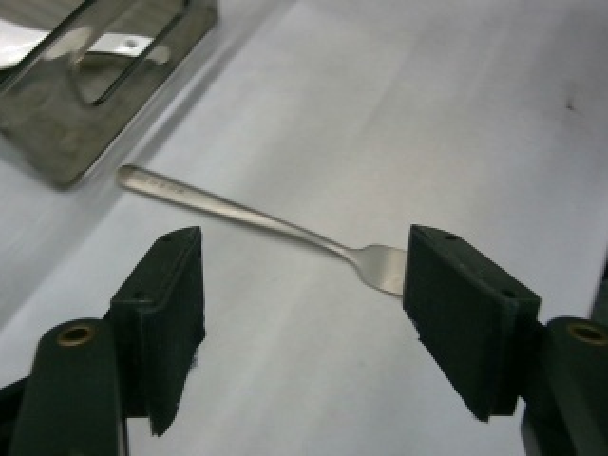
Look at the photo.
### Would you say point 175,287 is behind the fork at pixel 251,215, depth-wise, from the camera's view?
nope

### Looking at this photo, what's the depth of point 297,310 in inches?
7.8 inches

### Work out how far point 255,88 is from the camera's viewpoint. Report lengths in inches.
9.5 inches

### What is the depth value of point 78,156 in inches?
7.6 inches

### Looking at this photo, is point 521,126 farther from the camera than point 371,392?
yep

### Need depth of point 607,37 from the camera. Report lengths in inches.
11.6 inches

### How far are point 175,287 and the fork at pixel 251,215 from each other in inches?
5.3 inches

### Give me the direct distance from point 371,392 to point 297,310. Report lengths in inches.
2.0 inches

